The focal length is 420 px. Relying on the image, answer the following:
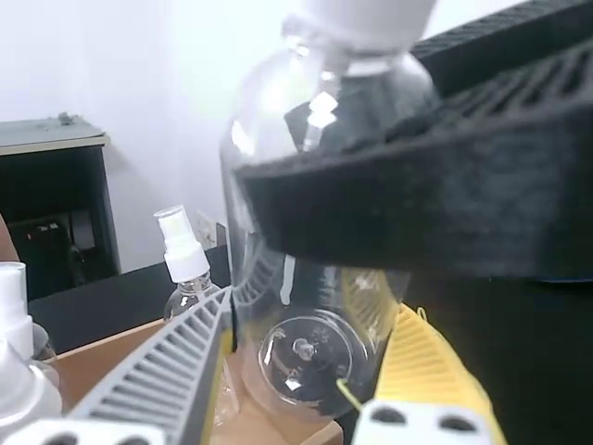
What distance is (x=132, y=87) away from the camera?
1832mm

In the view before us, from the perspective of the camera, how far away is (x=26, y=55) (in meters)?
1.72

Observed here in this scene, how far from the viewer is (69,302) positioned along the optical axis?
47.3cm

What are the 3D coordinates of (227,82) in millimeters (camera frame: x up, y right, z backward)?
(453, -193, -1409)

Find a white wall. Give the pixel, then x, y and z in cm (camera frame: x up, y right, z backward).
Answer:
(140, 75), at (61.3, -62.5, -182.5)

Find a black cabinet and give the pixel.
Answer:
(56, 205)

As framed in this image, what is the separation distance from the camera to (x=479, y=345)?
0.40m

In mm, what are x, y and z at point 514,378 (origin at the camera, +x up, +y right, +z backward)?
(-134, 191, -352)

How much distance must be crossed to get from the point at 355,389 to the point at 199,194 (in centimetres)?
174.3

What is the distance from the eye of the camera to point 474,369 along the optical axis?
0.37 meters

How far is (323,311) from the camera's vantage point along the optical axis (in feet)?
0.32

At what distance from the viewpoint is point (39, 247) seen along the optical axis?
161.9cm

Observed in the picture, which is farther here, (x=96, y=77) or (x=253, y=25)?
(x=96, y=77)

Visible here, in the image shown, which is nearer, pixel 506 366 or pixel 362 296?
pixel 362 296

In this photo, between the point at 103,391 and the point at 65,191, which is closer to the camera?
the point at 103,391

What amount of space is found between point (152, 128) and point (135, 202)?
349mm

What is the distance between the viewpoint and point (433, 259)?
62mm

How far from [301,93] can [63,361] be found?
0.910 feet

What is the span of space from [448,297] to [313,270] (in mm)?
429
